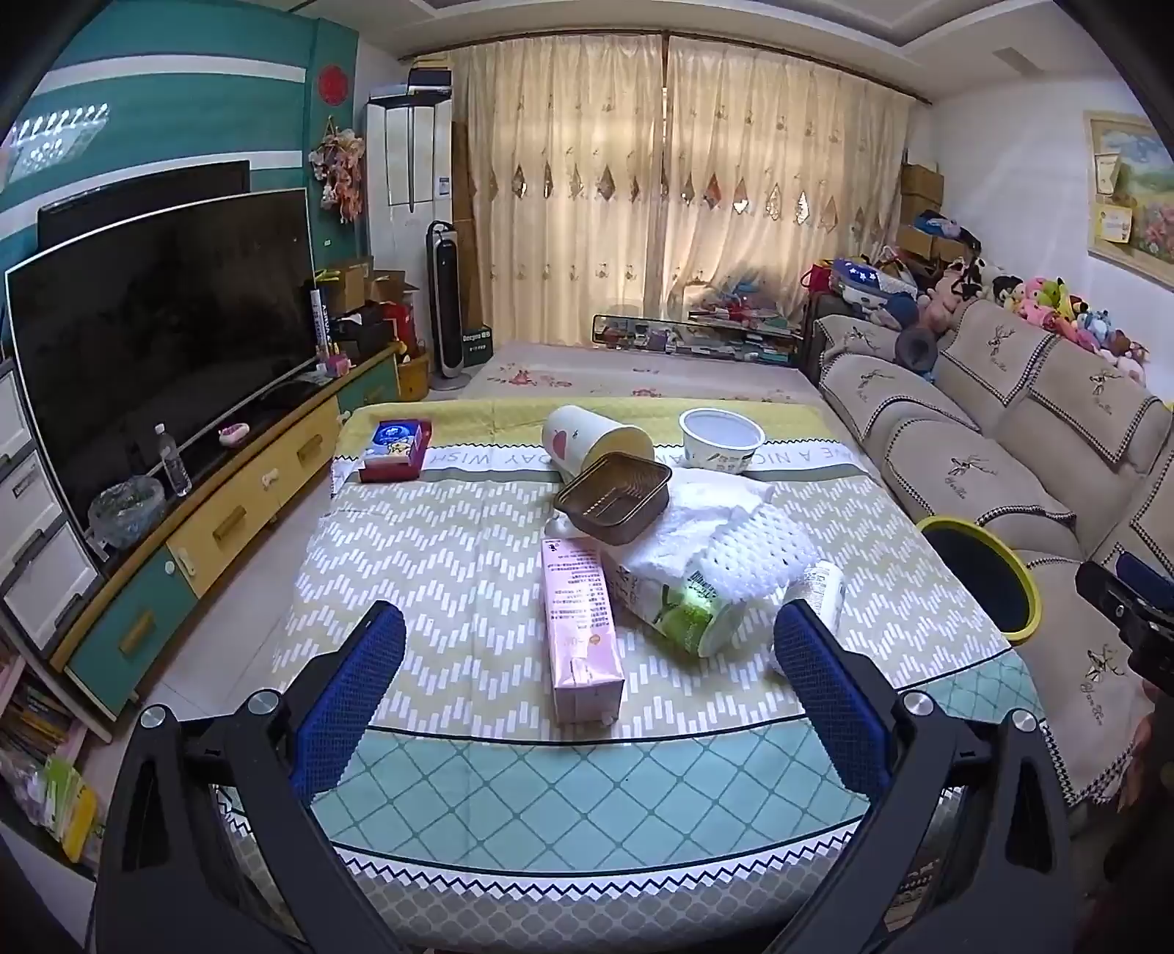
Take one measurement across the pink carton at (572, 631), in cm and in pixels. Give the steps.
True size ~ 3.9 cm
Endpoints: (547, 634), (614, 628)
Size in the image = sqrt((614 - 547)**2 + (634 - 628)**2) = 67 px
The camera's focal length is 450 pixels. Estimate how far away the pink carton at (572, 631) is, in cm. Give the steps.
Depth = focal length * true size / size in the image = 450 * 3.9 / 67 = 26.2 cm
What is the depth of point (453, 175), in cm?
219.6
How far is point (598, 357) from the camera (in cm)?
242.1
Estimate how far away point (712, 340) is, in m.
2.492
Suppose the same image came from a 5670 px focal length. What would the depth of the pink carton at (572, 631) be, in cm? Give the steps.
Depth = focal length * true size / size in the image = 5670 * 3.9 / 67 = 330.0 cm
